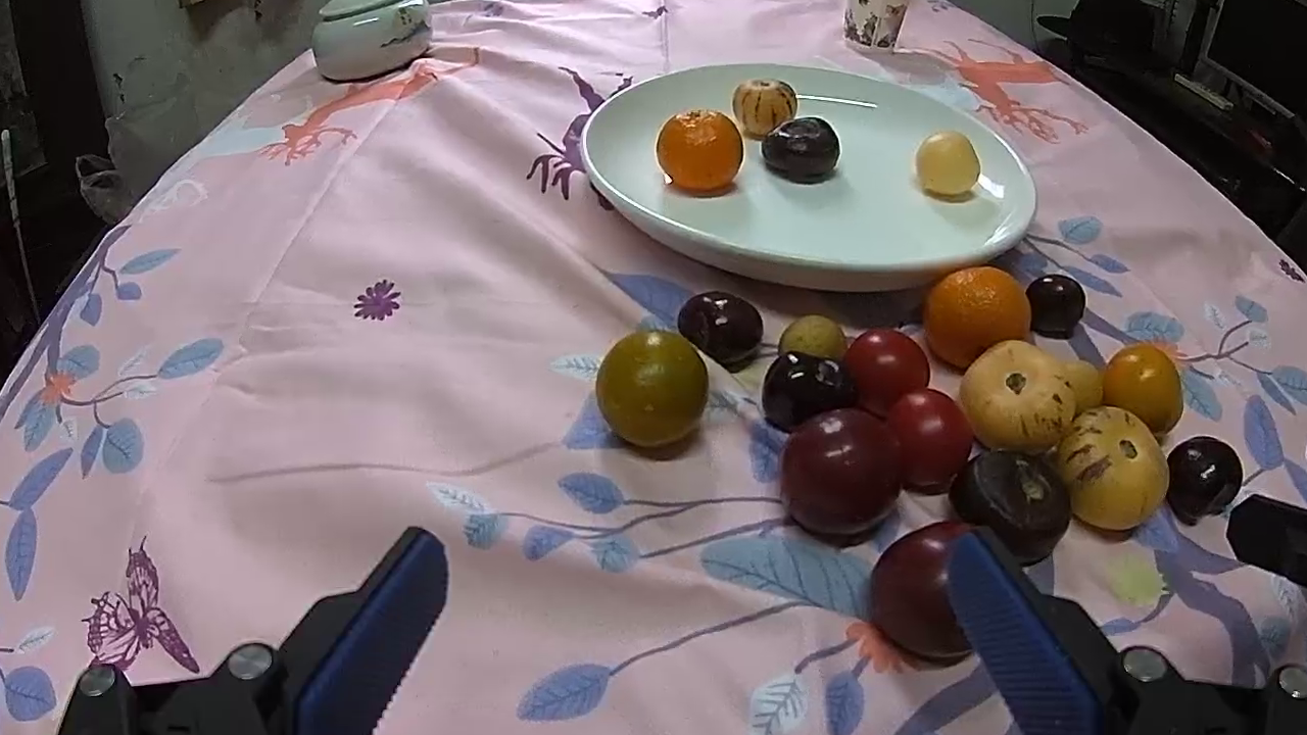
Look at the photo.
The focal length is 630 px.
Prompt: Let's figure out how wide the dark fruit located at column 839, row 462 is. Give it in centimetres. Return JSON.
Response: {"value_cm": 3.6}

